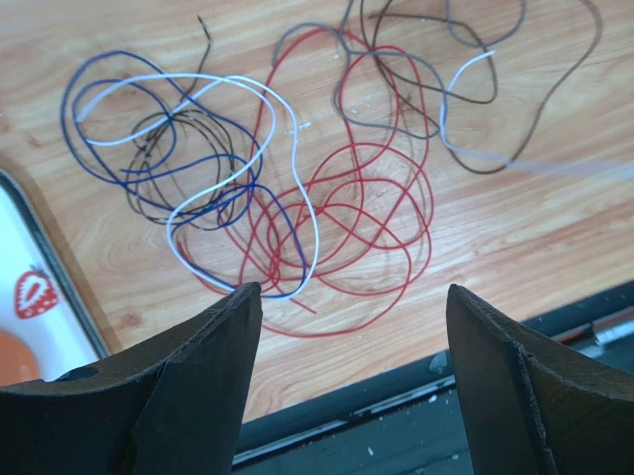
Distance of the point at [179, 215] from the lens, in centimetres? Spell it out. Thirty-three centimetres
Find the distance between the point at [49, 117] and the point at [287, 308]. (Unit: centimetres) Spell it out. Twenty-one centimetres
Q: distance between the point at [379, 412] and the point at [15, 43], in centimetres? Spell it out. Thirty-eight centimetres
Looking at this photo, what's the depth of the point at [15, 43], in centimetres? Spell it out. Thirty centimetres
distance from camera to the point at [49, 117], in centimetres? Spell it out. Thirty-one centimetres
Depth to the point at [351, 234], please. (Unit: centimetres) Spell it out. Thirty-three centimetres
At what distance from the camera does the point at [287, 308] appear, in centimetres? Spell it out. Thirty-four centimetres
